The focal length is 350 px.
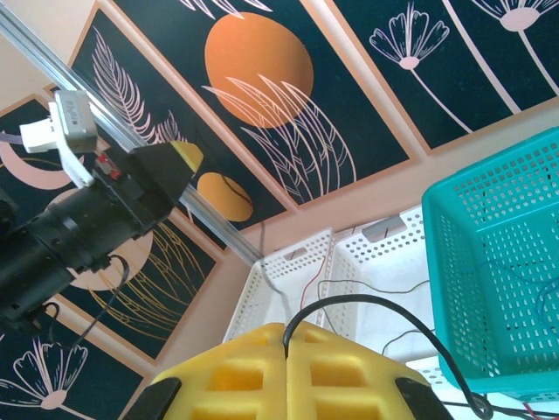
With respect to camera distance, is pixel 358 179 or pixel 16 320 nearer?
pixel 16 320

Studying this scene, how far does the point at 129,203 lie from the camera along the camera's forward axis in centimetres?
26.0

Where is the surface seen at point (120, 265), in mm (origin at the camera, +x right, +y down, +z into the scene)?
(-384, 125, 828)

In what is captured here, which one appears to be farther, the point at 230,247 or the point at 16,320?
the point at 230,247

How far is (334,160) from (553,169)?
37.6 centimetres

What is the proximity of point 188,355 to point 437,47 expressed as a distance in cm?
85.3

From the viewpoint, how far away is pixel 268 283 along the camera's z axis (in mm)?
889

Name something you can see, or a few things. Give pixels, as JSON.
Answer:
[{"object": "black cable", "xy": [377, 299]}]

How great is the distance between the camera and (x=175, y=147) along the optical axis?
0.307 meters

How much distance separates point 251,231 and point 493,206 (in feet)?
2.137

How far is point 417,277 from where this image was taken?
59.3 cm

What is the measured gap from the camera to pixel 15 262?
23.5 centimetres

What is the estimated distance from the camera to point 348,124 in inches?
26.51

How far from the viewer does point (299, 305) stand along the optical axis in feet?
2.525

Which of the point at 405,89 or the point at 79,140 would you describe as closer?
the point at 79,140

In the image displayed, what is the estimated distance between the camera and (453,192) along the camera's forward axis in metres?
0.559

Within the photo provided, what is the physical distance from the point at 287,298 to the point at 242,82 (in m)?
0.492

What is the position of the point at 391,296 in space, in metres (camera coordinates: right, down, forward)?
(0.198, 0.145, 0.607)
